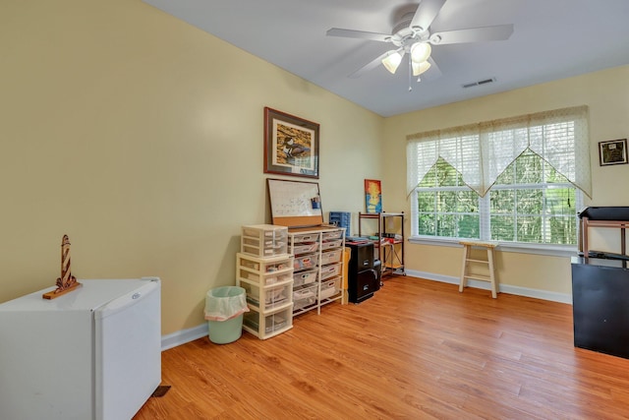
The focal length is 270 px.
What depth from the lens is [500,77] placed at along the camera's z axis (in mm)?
3031

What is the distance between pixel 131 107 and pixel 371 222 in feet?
11.2

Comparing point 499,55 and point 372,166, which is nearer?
point 499,55

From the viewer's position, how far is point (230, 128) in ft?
8.07

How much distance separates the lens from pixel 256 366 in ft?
6.07

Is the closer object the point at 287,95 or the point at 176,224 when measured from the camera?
the point at 176,224

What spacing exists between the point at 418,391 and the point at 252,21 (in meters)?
2.88

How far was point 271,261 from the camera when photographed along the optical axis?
2248mm

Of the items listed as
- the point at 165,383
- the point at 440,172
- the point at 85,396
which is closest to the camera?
the point at 85,396

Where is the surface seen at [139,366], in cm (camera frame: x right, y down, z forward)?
(-93, 83, 142)

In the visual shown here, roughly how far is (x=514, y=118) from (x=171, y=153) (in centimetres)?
394

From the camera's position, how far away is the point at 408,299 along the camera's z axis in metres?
3.21

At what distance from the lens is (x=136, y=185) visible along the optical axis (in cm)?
192

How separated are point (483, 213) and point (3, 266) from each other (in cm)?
462

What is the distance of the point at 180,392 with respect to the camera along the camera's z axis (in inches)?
62.1

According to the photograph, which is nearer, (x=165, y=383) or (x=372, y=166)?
(x=165, y=383)

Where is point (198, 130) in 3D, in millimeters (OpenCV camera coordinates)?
(-980, -670, 2240)

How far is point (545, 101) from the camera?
319cm

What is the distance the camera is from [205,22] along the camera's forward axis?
84.7 inches

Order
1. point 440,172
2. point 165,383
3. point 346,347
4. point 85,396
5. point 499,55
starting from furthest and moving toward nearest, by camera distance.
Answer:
point 440,172, point 499,55, point 346,347, point 165,383, point 85,396

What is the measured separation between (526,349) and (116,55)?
12.2ft

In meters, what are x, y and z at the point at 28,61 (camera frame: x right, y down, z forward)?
(-1.65, -0.85, 1.53)

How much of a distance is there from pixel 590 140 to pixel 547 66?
3.17 feet
